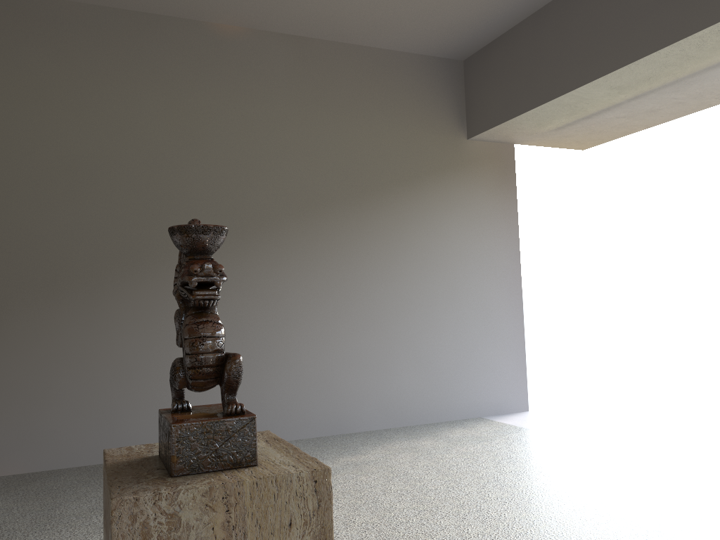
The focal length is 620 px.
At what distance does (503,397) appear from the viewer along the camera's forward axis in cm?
521

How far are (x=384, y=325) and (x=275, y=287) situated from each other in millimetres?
915

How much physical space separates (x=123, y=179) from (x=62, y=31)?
3.37 feet

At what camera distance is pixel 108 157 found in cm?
411

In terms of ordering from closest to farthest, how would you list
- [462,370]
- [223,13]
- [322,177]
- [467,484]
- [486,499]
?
[486,499]
[467,484]
[223,13]
[322,177]
[462,370]

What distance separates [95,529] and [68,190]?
2186 millimetres

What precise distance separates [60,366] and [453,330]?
2878 mm

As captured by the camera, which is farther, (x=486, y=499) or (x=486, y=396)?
(x=486, y=396)

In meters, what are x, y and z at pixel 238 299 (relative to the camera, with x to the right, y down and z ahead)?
(-0.85, 0.25, 4.38)

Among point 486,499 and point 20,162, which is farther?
point 20,162

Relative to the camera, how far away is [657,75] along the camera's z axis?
391 cm

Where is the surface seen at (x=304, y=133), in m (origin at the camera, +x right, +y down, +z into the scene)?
(-0.41, -0.97, 4.68)

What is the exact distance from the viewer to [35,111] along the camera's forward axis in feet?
13.0

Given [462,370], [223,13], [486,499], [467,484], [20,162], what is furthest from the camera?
[462,370]

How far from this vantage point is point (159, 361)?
13.6 feet

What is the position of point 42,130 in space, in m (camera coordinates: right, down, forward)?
(-2.02, -0.85, 3.96)

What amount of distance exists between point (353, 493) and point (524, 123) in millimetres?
3126

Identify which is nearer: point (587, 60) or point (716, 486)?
point (716, 486)

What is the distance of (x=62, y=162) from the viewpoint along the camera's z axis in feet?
13.1

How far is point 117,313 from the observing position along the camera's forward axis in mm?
4052

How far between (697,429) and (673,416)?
53 cm

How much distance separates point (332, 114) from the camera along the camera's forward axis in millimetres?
4790

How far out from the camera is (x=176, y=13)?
4313 mm
